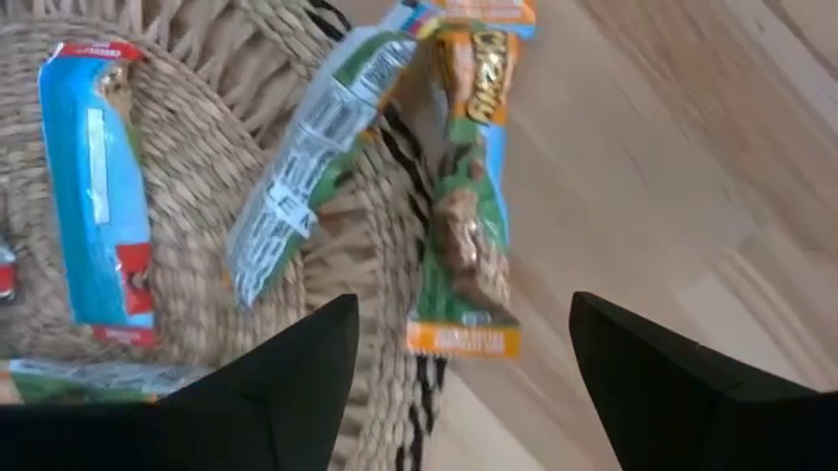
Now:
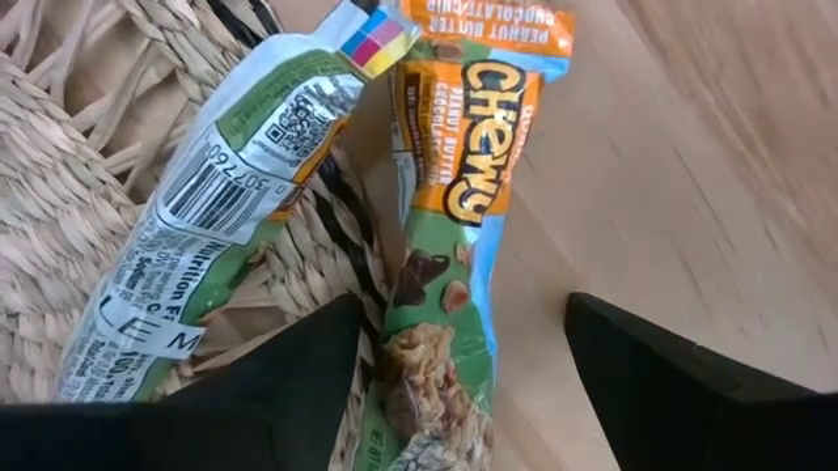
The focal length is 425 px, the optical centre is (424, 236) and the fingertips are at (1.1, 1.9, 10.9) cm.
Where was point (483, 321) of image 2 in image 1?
[496, 193]
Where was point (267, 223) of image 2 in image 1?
[359, 139]
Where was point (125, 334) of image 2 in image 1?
[281, 207]
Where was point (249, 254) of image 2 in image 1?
[347, 163]
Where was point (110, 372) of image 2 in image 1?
[271, 234]
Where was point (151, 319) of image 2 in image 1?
[294, 199]
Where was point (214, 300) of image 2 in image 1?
[326, 193]
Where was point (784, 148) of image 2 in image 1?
[680, 69]
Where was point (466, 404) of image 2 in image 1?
[489, 248]
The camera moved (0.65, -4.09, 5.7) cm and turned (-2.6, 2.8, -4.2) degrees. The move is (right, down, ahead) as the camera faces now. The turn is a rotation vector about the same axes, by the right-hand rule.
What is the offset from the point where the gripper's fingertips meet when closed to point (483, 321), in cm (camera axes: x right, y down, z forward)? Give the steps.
Same point in image 1: (496, 193)
Lens distortion: small
With the camera's turn undone = (496, 193) rotated by (2.6, -2.8, 4.2) degrees = (479, 178)
Parallax in y = 178 - 321 = -143 px
Pixels from centre = 178 - 236 = -58 px
Depth = (focal length × move down - pixels from centre × move ahead) / parallax = (425 × (-4.09) - (-58) × 5.7) / (-143) = (-1738.25 - (-330.6)) / (-143) = -1407.65 / (-143) = 9.8 cm
Right of the camera = (x - centre x) × depth / focal length = (483 - 424) × 9.8 / 425 = 1.4 cm
Down from the camera = (y - centre y) × depth / focal length = (321 - 236) × 9.8 / 425 = 2.0 cm
From the fingertips = (right, down, depth) - fingertips = (1.4, 2.0, 9.8) - (1.1, 1.9, 10.9) = (0.3, 0.1, -1.1) cm
If I closed now, would that point be between the fingertips? yes
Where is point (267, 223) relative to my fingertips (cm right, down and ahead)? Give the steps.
Same point in image 1: (359, 139)
Lens distortion: small
With the camera's turn undone = (359, 139) rotated by (2.6, -2.8, 4.2) degrees = (345, 112)
Parallax in y = 112 - 223 = -111 px
Pixels from centre = 112 - 236 = -124 px
Depth = (focal length × move down - pixels from centre × move ahead) / parallax = (425 × (-4.09) - (-124) × 5.7) / (-111) = (-1738.25 - (-706.8)) / (-111) = -1031.45 / (-111) = 9.3 cm
Right of the camera = (x - centre x) × depth / focal length = (267 - 424) × 9.3 / 425 = -3.4 cm
Down from the camera = (y - centre y) × depth / focal length = (223 - 236) × 9.3 / 425 = -0.3 cm
From the fingertips = (right, down, depth) - fingertips = (-3.4, -0.3, 9.3) - (1.1, 1.9, 10.9) = (-4.5, -2.2, -1.6) cm
If I closed now, would that point be between the fingertips? no
